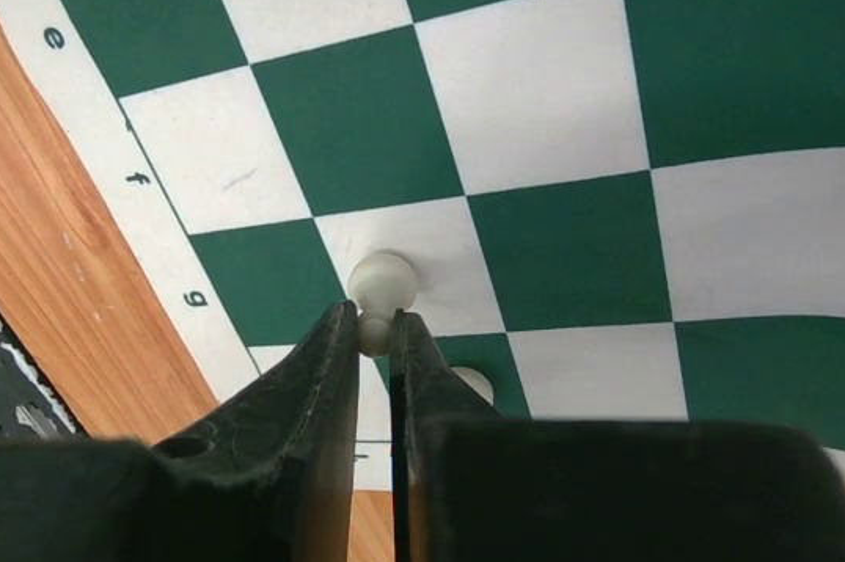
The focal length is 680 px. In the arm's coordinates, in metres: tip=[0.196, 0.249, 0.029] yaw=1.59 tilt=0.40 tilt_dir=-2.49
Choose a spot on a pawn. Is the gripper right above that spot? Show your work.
Pawn: at (382, 278)
Where the gripper would land: (383, 302)
Offset right in the image ≈ 0.000 m
Offset up in the image ≈ 0.006 m
Image right, in the arm's axes = (cos(yaw), sin(yaw)) = (cos(1.59), sin(1.59)) = (-0.019, 1.000)
Image up, in the arm's axes = (-sin(yaw), cos(yaw)) = (-1.000, -0.019)
Move = offset right * image right + offset up * image up = 0.000 * (-0.019, 1.000) + 0.006 * (-1.000, -0.019) = (-0.006, 0.000) m
New position = tip + move = (0.196, 0.249) + (-0.006, 0.000) = (0.190, 0.249) m
Length of the move = sqrt((-0.006)^2 + 0.000^2) = 0.006 m
Lined up (within 0.02 m)? 0.006 < 0.02, so yes
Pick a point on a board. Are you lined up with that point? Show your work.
Board: at (665, 93)
Where the gripper would land: (383, 302)
Offset right in the image ≈ 0.053 m
Offset up in the image ≈ 0.052 m
Image right, in the arm's axes = (cos(yaw), sin(yaw)) = (cos(1.59), sin(1.59)) = (-0.019, 1.000)
Image up, in the arm's axes = (-sin(yaw), cos(yaw)) = (-1.000, -0.019)
Move = offset right * image right + offset up * image up = 0.053 * (-0.019, 1.000) + 0.052 * (-1.000, -0.019) = (-0.053, 0.052) m
New position = tip + move = (0.196, 0.249) + (-0.053, 0.052) = (0.143, 0.301) m
Length of the move = sqrt((-0.053)^2 + 0.052^2) = 0.074 m
Lined up (within 0.02 m)? 0.074 >= 0.02, so no
